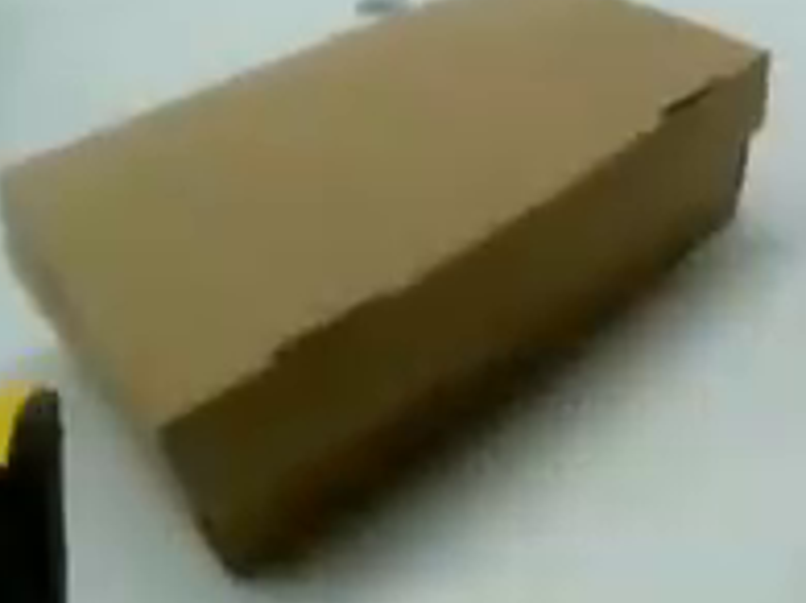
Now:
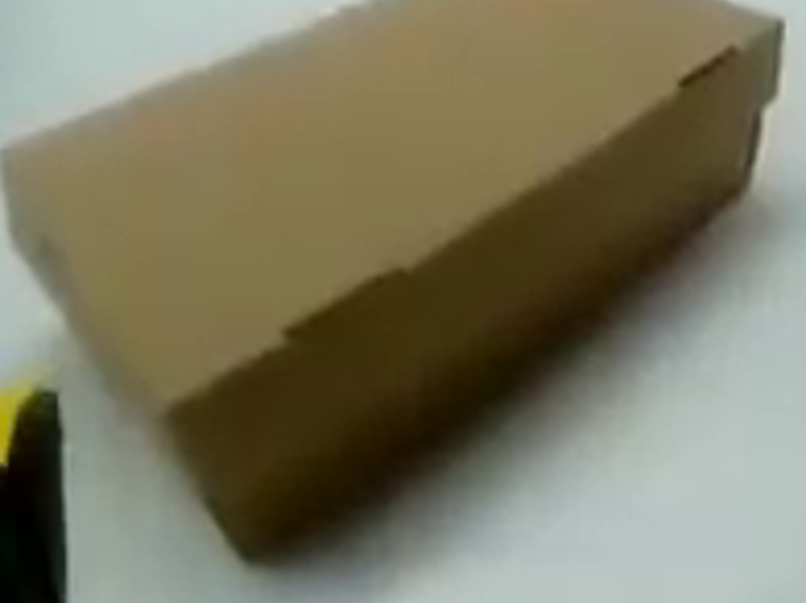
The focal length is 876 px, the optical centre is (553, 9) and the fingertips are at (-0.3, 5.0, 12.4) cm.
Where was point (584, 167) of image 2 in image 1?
[569, 195]
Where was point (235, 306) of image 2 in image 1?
[226, 326]
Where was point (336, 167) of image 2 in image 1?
[327, 192]
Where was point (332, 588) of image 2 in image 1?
[324, 602]
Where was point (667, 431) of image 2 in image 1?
[655, 450]
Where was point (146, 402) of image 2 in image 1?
[139, 421]
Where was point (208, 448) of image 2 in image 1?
[199, 468]
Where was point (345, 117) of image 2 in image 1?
[336, 143]
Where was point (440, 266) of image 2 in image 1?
[428, 290]
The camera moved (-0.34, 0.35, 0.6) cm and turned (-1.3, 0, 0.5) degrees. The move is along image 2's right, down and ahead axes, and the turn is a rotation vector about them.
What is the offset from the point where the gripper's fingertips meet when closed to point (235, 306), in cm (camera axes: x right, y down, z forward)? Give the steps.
Same point in image 1: (226, 326)
Lens distortion: too large to triangulate
Depth ≈ 22.2 cm
Right of the camera ≈ -8.8 cm
Down from the camera ≈ 8.3 cm
Offset = (right, down, depth) - fingertips = (-8.8, 8.3, 22.2) - (-0.3, 5.0, 12.4) = (-8.5, 3.3, 9.8) cm
Would closing now pinch that exact spot? no
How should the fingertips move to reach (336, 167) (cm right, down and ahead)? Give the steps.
Same point in image 1: (327, 192)
Lens distortion: small
Without the rotation = (327, 192) rotated by (1.3, 0, -0.5) degrees = (330, 173)
Shift in x = 330 - 336 = -6 px, too small to triangulate
Depth ≈ 28.5 cm
Right of the camera ≈ -7.3 cm
Down from the camera ≈ 5.3 cm
Offset = (right, down, depth) - fingertips = (-7.3, 5.3, 28.5) - (-0.3, 5.0, 12.4) = (-7.0, 0.3, 16.1) cm
Would closing now pinch that exact spot? no
